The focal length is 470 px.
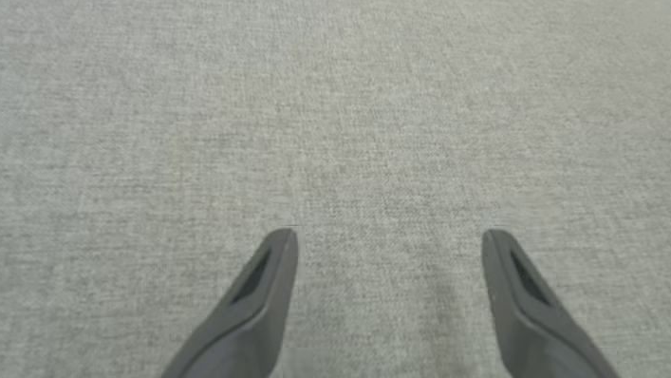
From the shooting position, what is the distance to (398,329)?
0.106 meters

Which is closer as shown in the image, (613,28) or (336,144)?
(336,144)

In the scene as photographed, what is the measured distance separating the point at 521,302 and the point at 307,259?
0.052 metres

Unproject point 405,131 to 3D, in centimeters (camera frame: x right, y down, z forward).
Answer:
(2.3, -1.8, 14.9)

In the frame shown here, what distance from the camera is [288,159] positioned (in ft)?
0.435

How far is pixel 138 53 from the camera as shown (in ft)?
0.497

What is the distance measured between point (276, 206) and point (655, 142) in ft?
0.479

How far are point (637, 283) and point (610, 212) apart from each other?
26 millimetres

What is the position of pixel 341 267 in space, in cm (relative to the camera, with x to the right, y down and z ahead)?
(0.2, 1.9, 11.3)

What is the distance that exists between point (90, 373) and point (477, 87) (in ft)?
0.484

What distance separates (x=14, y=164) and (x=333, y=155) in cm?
7.9

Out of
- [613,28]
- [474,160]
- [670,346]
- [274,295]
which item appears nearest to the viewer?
[274,295]

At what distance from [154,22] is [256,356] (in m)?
0.128

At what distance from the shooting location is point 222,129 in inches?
5.34

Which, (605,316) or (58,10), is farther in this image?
(58,10)

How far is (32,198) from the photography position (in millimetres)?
112

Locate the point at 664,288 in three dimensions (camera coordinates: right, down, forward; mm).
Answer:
(95, 28, 124)

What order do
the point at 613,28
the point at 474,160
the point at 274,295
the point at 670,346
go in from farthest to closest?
the point at 613,28
the point at 474,160
the point at 670,346
the point at 274,295

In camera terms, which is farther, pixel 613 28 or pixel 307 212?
pixel 613 28

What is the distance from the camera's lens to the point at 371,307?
0.108 m

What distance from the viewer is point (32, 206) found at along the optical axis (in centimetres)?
11.0

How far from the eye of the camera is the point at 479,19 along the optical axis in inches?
8.16

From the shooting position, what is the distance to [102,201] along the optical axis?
0.114 meters
